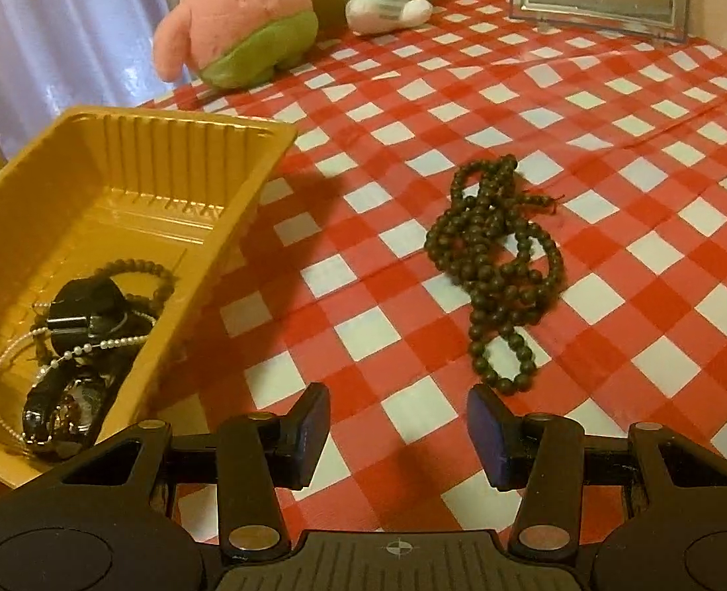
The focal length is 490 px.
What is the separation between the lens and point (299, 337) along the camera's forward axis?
10.50 inches

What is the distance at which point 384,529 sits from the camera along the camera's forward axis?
18.7cm

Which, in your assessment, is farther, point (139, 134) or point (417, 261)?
point (139, 134)

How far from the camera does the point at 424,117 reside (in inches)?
15.63

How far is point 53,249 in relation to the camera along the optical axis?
328 millimetres

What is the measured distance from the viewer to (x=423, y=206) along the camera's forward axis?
1.053 feet

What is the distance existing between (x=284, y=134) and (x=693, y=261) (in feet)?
0.872

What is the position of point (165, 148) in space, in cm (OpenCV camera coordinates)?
(-15.0, -10.8, 33.8)

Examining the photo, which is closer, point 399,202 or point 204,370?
point 204,370

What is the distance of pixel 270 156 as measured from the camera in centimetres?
29.4

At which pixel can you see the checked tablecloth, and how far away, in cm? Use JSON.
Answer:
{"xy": [698, 229], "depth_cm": 25.2}

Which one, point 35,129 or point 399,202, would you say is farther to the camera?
point 35,129

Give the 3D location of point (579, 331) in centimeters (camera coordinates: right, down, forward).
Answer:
(10.6, 1.8, 22.9)

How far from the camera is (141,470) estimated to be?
0.072m

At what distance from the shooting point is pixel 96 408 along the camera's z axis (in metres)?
0.232

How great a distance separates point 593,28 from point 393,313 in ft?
1.515

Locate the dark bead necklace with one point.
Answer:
[496, 269]

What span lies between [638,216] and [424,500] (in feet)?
0.702

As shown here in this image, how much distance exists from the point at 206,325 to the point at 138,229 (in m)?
0.118
